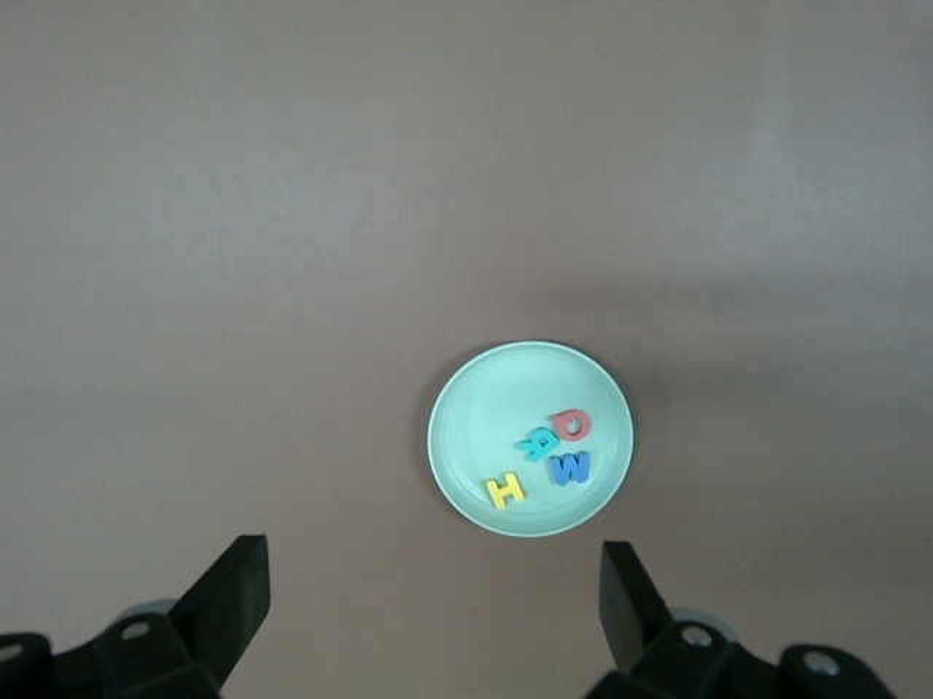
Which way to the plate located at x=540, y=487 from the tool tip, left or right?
right
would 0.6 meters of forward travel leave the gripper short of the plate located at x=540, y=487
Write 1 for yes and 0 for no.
0
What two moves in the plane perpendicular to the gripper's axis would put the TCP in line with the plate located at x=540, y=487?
right: 0.080 meters, down: 0.108 meters
